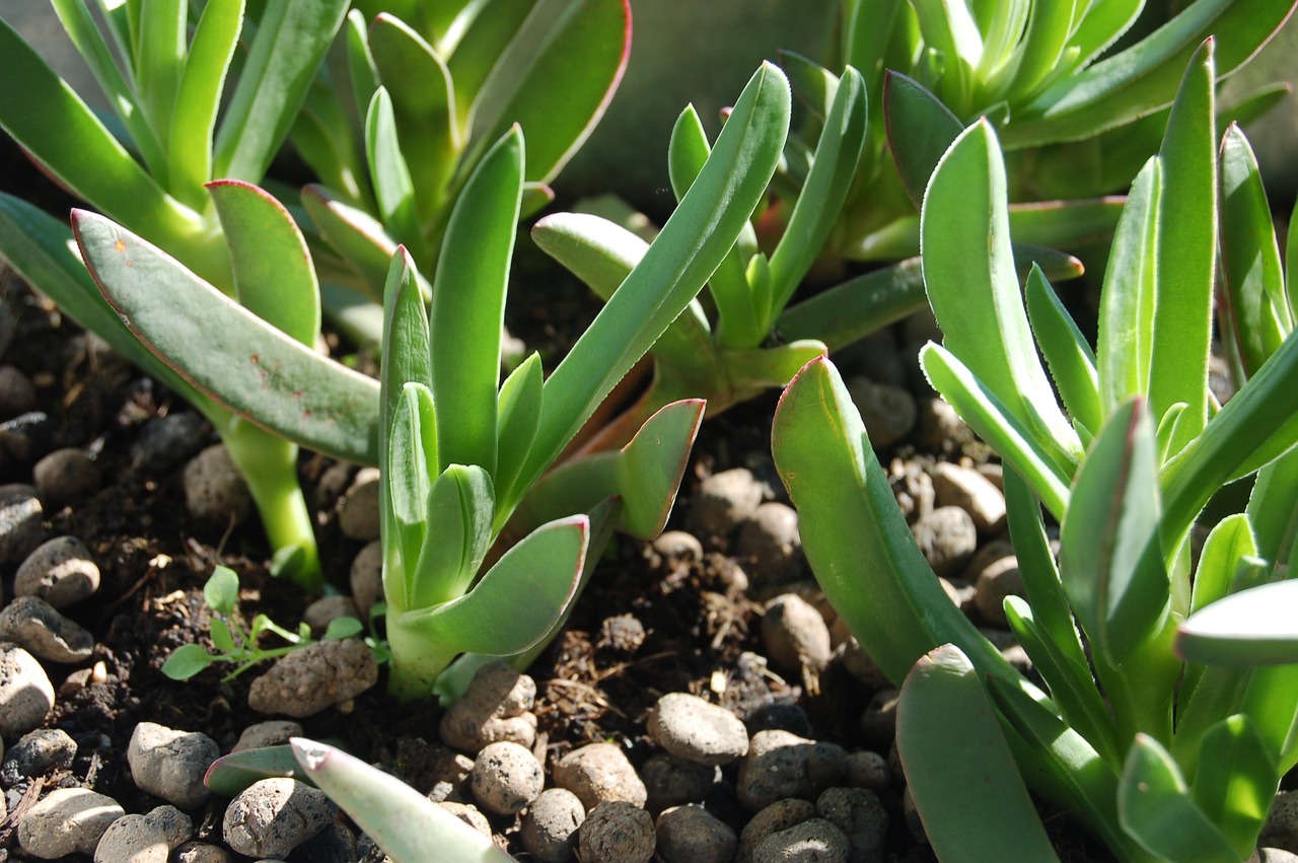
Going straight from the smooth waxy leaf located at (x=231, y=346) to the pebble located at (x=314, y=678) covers 0.041 meters.
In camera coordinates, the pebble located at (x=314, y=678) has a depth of 0.209 meters.
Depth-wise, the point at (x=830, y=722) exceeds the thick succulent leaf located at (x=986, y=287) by 0.038 meters.
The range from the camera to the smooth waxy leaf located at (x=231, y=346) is 0.202 meters.
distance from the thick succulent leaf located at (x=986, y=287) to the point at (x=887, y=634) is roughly 0.041 meters
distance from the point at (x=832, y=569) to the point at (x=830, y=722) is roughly 0.033 meters
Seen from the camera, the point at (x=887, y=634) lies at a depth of 0.196 meters.
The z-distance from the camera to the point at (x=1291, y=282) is 0.214 meters.
